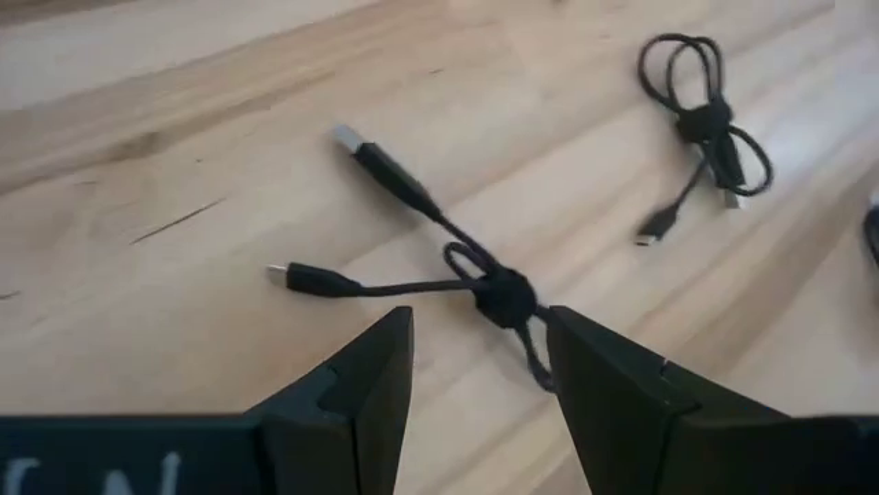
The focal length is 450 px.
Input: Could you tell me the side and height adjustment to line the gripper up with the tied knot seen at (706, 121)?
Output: 13 cm right and 4 cm up
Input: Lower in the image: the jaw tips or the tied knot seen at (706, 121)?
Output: the jaw tips
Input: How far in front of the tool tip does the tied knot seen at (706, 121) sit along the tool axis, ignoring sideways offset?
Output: 15 cm
